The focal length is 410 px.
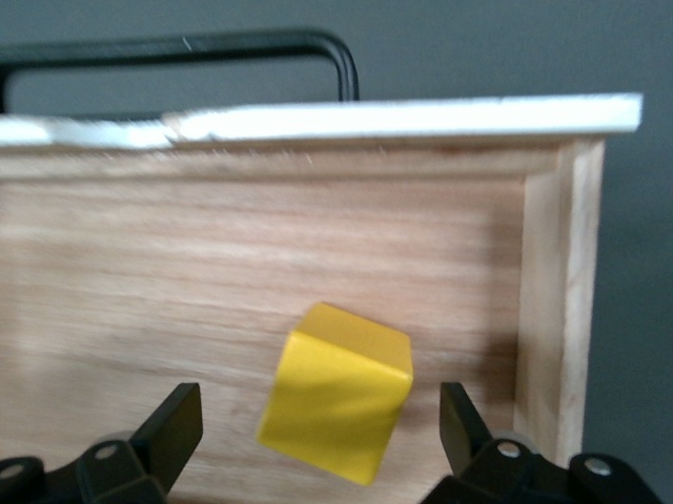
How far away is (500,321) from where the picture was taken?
0.708ft

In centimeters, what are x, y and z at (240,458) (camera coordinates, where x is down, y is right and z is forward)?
(12.6, -6.1, 24.8)

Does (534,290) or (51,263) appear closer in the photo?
(534,290)

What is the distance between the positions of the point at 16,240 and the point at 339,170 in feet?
0.652

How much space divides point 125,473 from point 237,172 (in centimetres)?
13.2

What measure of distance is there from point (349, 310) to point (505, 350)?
0.086 meters

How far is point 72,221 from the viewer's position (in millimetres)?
236

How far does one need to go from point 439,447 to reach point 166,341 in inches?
6.67

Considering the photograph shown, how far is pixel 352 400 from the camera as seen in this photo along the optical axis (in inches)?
6.55

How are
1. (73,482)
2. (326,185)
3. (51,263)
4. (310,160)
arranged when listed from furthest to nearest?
(51,263)
(326,185)
(310,160)
(73,482)

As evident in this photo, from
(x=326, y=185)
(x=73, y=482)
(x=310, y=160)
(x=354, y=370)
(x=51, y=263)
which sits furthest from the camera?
(x=51, y=263)

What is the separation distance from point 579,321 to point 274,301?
148 millimetres

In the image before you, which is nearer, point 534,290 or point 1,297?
point 534,290

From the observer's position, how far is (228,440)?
24.6cm

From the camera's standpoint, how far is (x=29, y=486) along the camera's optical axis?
3.73 inches

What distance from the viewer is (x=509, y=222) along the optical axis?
0.208 m

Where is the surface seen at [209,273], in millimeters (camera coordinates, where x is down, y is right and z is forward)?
(11, -73, 231)

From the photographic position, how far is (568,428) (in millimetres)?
162

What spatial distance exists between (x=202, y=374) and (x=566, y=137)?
0.719ft

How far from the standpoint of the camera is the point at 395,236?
216mm

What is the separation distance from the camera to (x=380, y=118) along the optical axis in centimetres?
12.9

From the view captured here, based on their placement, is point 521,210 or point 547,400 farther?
point 521,210

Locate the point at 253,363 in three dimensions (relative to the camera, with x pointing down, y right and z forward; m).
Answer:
(0.064, -0.049, 0.236)
